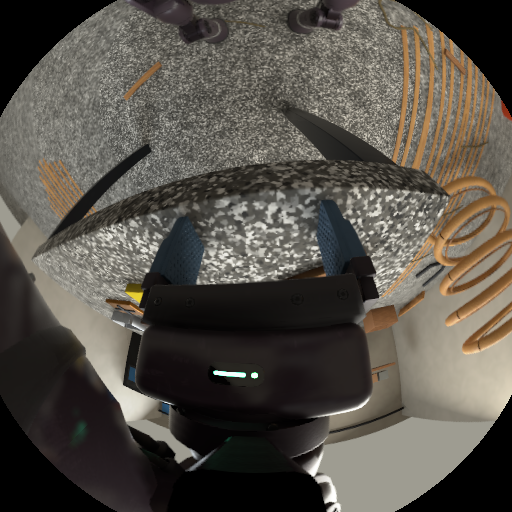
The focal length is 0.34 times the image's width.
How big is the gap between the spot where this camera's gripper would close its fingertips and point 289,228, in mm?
26

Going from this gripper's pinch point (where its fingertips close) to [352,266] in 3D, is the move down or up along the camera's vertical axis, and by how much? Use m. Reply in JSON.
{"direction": "down", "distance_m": 0.027}

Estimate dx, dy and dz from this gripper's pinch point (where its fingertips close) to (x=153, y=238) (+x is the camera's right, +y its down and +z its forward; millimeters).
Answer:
(-94, 6, 13)

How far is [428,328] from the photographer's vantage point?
2018mm

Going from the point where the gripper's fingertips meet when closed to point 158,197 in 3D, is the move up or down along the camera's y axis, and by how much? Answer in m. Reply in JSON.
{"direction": "up", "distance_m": 0.029}

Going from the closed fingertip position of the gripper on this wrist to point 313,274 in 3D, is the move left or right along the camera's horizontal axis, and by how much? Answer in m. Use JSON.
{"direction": "right", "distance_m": 0.058}

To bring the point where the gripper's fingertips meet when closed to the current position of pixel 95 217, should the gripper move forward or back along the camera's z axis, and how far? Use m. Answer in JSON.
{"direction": "forward", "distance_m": 0.025}

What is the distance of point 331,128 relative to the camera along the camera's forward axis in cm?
25.9

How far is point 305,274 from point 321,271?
0.058 feet

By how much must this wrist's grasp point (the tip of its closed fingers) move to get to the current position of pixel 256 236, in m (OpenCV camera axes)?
(0.001, 0.007, 0.010)

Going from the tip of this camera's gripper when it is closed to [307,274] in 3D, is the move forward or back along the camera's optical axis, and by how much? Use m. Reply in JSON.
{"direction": "forward", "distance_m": 0.044}

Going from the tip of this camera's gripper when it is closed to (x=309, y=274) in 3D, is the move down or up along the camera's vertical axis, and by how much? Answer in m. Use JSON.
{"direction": "down", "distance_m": 0.041}

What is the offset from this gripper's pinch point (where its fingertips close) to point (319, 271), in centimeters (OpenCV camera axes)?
(6.4, 3.8, 3.7)

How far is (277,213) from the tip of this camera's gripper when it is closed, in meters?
0.020

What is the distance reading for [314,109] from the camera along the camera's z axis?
57.5 centimetres

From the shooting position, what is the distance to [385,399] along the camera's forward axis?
7.601 feet

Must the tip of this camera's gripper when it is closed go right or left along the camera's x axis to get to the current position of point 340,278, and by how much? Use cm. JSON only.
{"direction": "right", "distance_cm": 3.4}

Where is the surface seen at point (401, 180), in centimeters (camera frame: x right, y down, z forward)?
(12.0, -6.2, 10.0)
